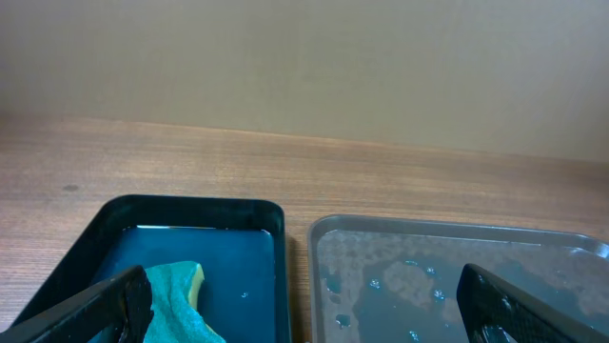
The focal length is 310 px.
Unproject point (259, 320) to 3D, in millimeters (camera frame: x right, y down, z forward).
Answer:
(-39, 126, 262)

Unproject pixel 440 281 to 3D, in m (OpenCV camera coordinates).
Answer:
(0.143, 0.116, 0.326)

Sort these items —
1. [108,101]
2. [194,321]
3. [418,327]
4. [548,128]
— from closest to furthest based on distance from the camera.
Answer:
[194,321]
[418,327]
[108,101]
[548,128]

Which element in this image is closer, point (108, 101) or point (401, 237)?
point (401, 237)

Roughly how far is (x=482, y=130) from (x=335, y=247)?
470 millimetres

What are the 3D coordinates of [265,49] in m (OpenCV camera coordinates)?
(-0.069, -0.211, 0.528)

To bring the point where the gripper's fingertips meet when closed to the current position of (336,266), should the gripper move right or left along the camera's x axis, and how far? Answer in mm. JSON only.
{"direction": "right", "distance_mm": 33}

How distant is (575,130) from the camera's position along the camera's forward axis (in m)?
0.650

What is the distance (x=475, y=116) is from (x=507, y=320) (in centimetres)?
63.8

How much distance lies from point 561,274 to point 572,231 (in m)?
0.130

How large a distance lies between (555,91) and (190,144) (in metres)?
0.701

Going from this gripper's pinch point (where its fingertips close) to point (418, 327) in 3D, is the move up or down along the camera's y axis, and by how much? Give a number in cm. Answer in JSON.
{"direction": "down", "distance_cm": 10.6}

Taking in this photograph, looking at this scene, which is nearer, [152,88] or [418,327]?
[418,327]

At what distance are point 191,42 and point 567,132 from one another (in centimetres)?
77.5

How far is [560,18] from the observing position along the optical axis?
0.536m

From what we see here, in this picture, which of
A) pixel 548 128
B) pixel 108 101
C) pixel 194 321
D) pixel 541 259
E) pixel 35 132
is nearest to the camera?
pixel 194 321

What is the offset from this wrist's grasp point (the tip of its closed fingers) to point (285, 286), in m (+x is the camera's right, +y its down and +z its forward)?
(-0.015, 0.061, 0.160)

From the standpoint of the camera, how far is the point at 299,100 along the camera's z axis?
1.896 ft

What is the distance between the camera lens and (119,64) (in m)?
0.523

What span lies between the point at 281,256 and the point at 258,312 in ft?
0.186

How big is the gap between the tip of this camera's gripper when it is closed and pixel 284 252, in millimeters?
198

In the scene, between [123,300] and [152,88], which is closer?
[123,300]

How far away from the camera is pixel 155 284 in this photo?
0.243 metres

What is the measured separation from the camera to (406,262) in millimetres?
343

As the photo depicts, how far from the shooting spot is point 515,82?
0.587 metres

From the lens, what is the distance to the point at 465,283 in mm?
90

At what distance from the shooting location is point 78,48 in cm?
50.6
